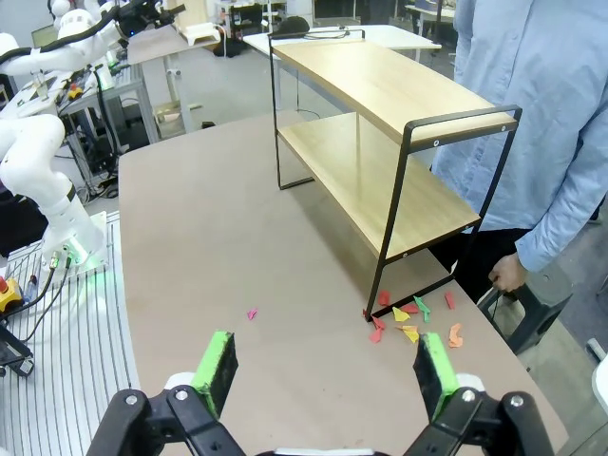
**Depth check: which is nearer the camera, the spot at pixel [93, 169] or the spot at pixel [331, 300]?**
The spot at pixel [331, 300].

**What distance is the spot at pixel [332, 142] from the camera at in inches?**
24.9 in.

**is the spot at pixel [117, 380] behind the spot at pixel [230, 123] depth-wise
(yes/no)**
No.

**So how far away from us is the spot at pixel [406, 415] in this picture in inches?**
16.7 in.

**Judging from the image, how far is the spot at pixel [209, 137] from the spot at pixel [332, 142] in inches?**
22.8 in.

